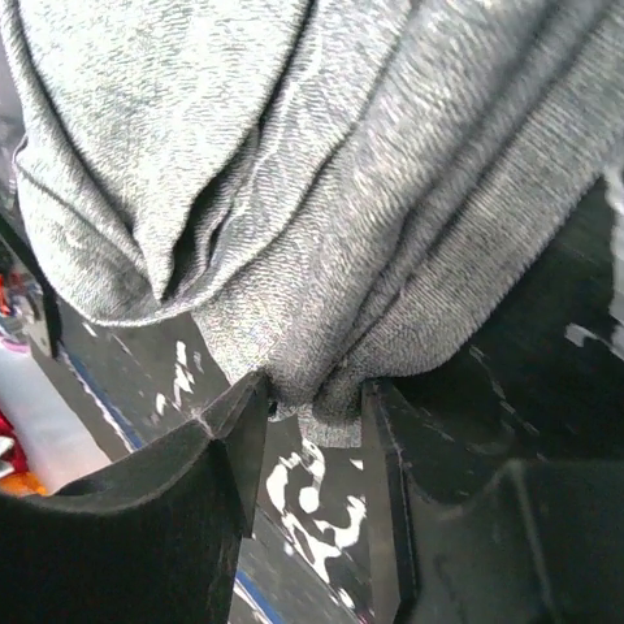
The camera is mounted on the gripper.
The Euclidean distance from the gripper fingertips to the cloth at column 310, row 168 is 5.6 centimetres.
